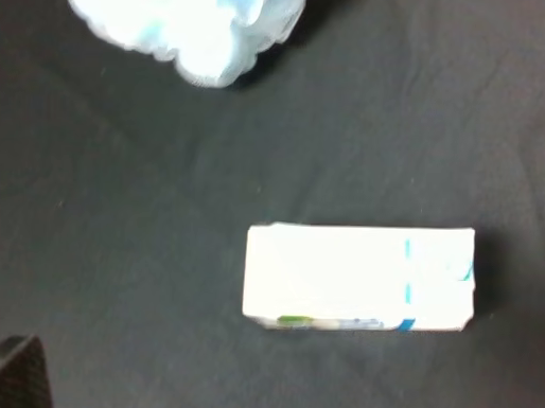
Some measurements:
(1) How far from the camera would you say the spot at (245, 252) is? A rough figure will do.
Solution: Approximately 15 in
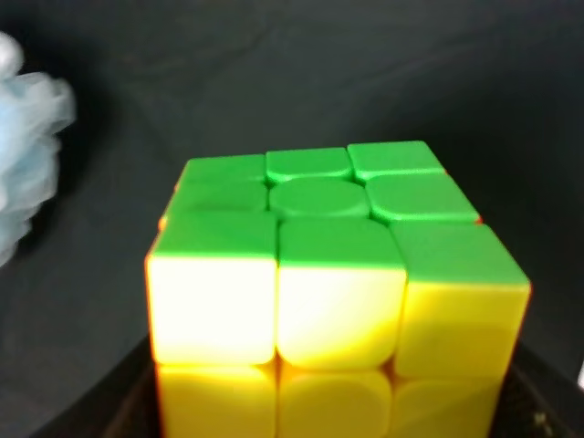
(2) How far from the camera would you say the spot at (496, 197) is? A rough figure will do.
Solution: Approximately 13 in
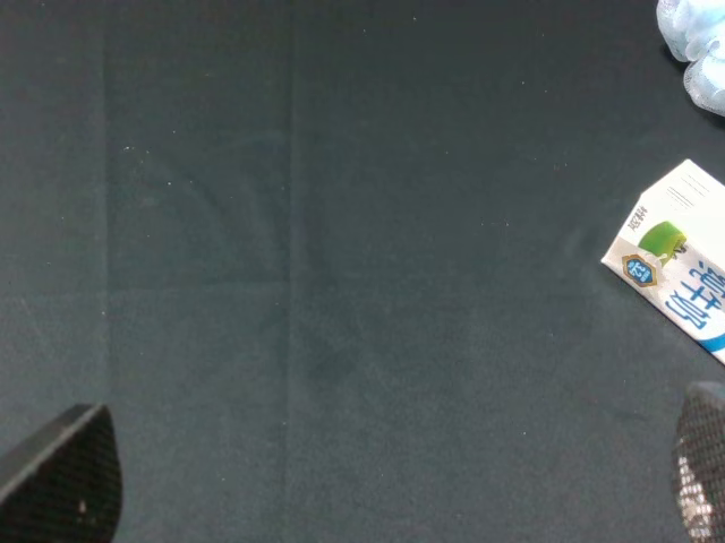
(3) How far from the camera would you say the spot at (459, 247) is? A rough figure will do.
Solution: Approximately 16 in
